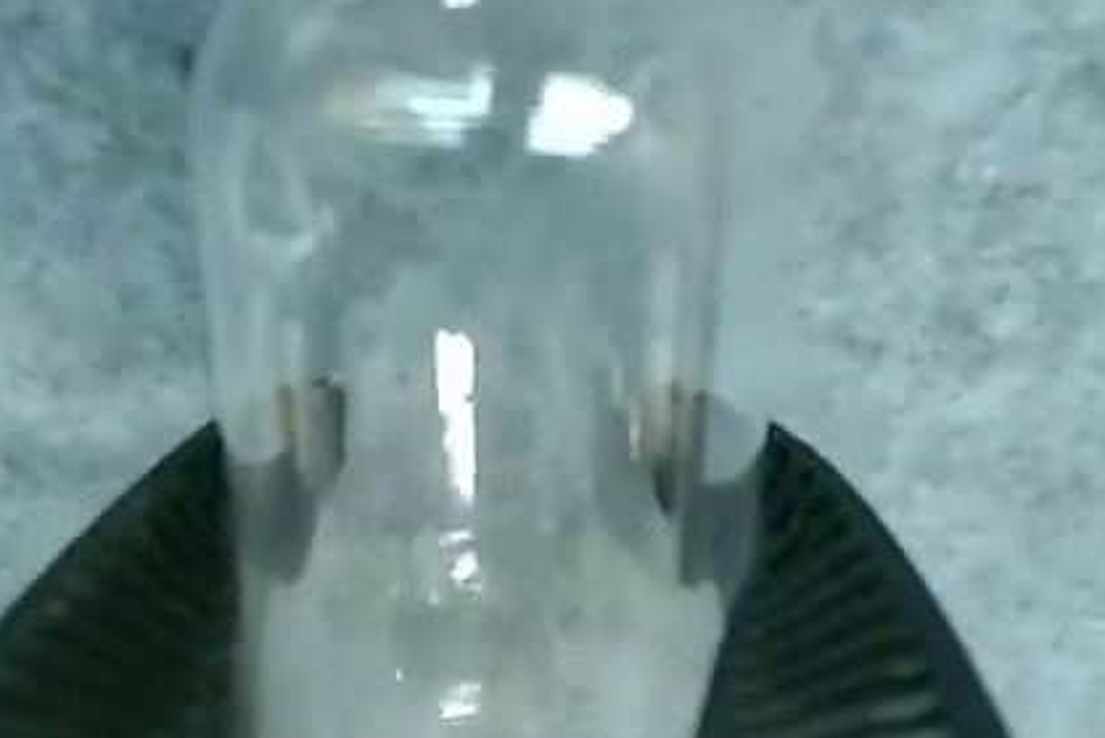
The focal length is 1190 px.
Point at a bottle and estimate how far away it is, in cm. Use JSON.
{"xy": [461, 85], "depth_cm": 10.1}
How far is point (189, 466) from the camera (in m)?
0.108
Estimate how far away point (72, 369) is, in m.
0.125
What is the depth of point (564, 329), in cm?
11.0
